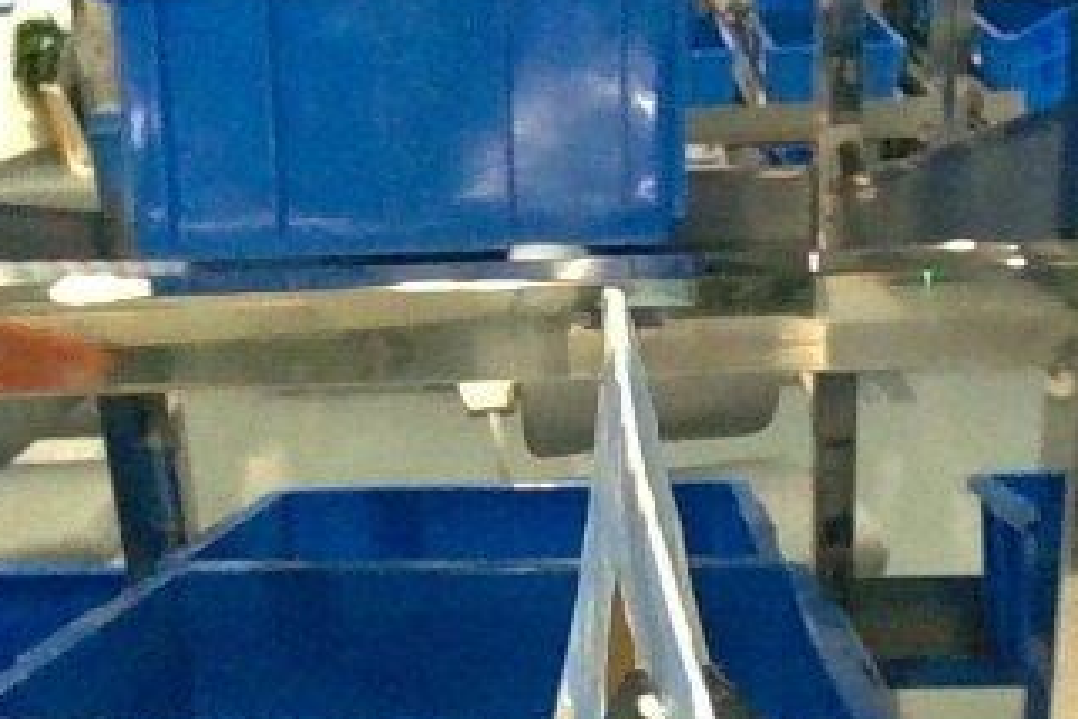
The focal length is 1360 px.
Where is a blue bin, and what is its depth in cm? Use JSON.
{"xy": [317, 109], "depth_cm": 77.7}
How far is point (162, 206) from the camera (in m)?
0.801
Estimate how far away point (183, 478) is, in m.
1.269
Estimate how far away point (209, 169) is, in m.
0.792
